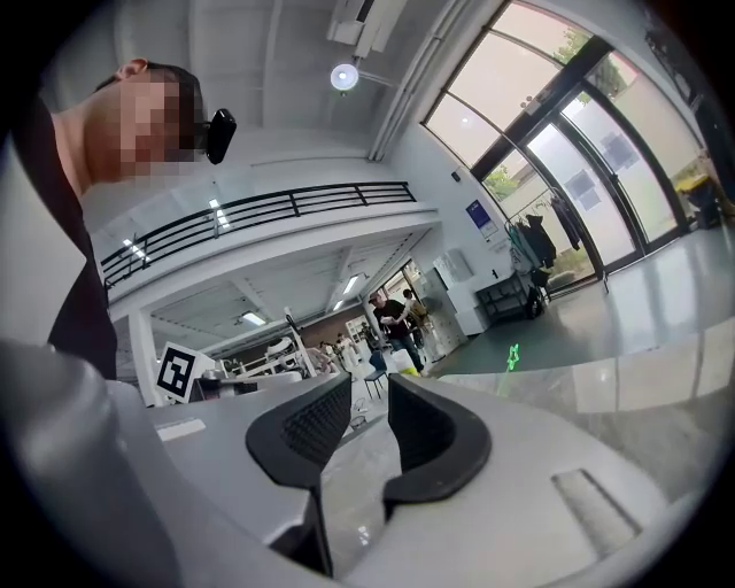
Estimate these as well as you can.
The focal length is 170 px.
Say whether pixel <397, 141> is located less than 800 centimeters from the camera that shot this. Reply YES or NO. YES
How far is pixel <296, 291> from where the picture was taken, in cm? 405 centimeters
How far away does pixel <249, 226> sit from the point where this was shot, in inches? 87 inches
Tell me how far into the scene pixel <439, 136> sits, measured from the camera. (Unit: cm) 271 centimeters
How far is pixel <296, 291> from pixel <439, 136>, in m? 4.73 meters
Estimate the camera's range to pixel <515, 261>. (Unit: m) 2.20 meters
